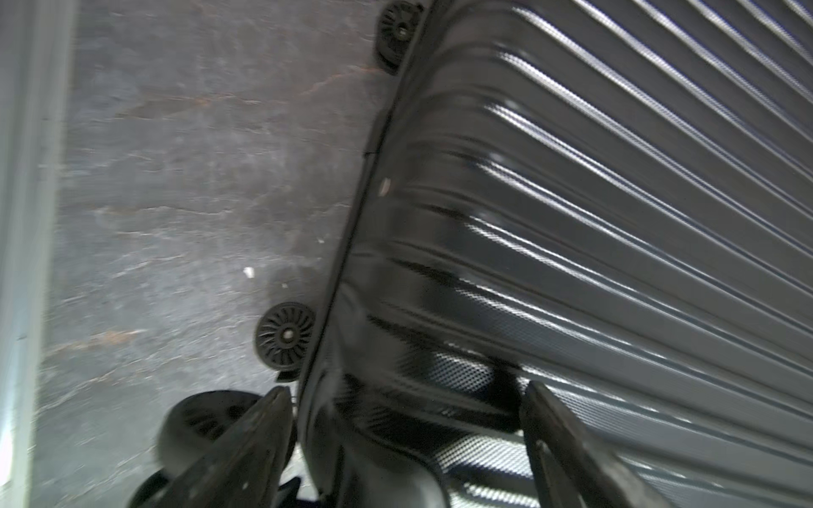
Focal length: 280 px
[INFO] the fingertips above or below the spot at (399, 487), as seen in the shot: above
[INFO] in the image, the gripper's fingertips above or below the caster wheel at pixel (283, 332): below
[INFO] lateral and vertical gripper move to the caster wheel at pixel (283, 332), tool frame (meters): 0.114 left and 0.100 down
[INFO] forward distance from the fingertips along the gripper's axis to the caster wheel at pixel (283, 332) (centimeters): 14.2
